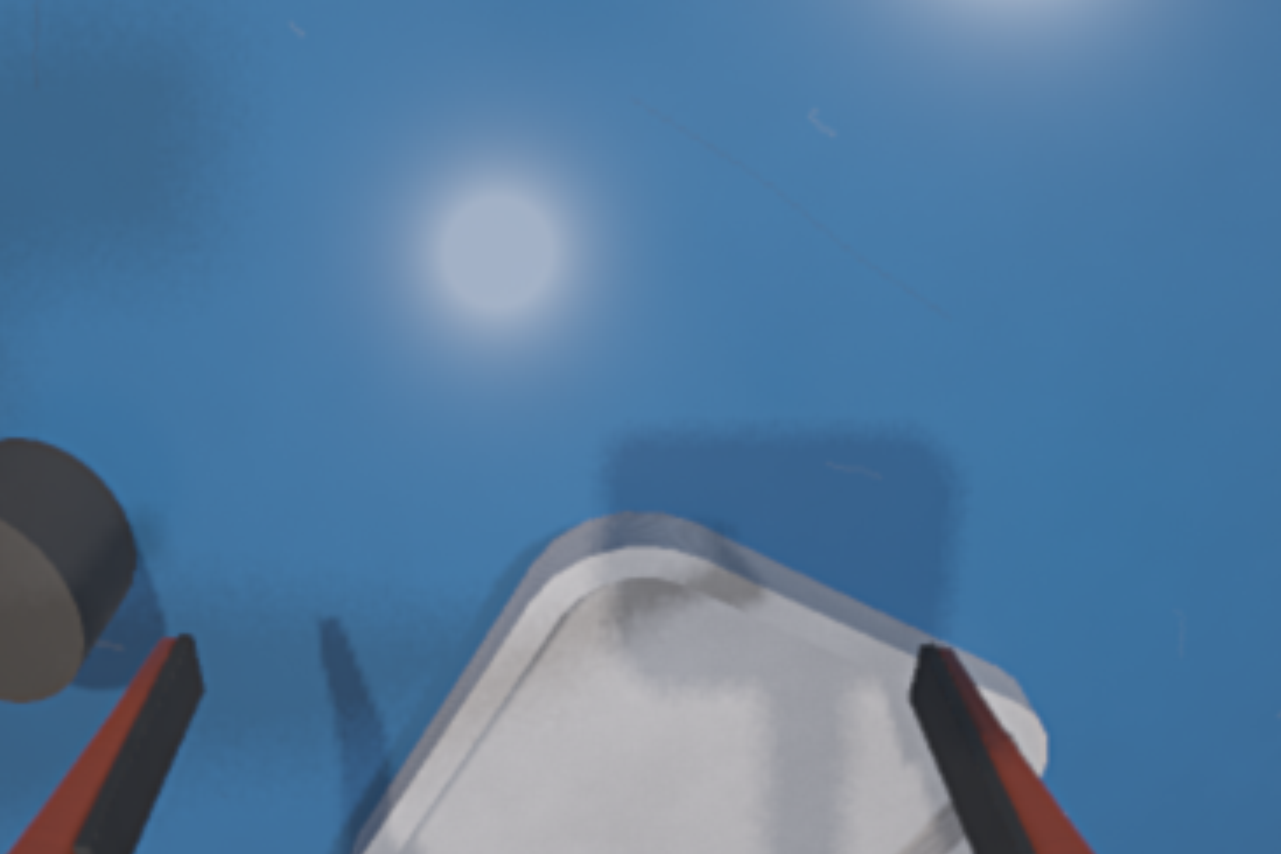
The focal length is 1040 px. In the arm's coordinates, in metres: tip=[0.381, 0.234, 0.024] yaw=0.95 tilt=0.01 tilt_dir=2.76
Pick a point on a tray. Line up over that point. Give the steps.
Tray: pixel (670, 782)
Spot straight below the gripper: (559, 500)
Gap right in the image ≈ 0.023 m
Gap up in the image ≈ -0.066 m
Image right, in the arm's axes = (cos(yaw), sin(yaw)) = (cos(0.95), sin(0.95)) = (0.582, 0.813)
Image up, in the arm's axes = (-sin(yaw), cos(yaw)) = (-0.813, 0.582)
Move = gap right × image right + gap up × image up = 0.023 × (0.582, 0.813) + (-0.066) × (-0.813, 0.582) = (0.067, -0.020) m
Goal = tip + move = (0.381, 0.234) + (0.067, -0.020) = (0.448, 0.214) m
Length of the move = √(0.067² + (-0.020)²) = 0.070 m
Already lined up (within 0.02 m)? 0.070 ≥ 0.02, so no
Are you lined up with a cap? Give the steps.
Cap: pixel (12, 568)
Spot straight below the gripper: (559, 500)
Gap right in the image ≈ -0.094 m
Gap up in the image ≈ -0.002 m
Image right, in the arm's axes = (cos(yaw), sin(yaw)) = (cos(0.95), sin(0.95)) = (0.582, 0.813)
Image up, in the arm's axes = (-sin(yaw), cos(yaw)) = (-0.813, 0.582)
Move = gap right × image right + gap up × image up = -0.094 × (0.582, 0.813) + (-0.002) × (-0.813, 0.582) = (-0.053, -0.078) m
Goal = tip + move = (0.381, 0.234) + (-0.053, -0.078) = (0.328, 0.156) m
Length of the move = √((-0.053)² + (-0.078)²) = 0.094 m
Lined up (within 0.02 m)? 0.094 ≥ 0.02, so no
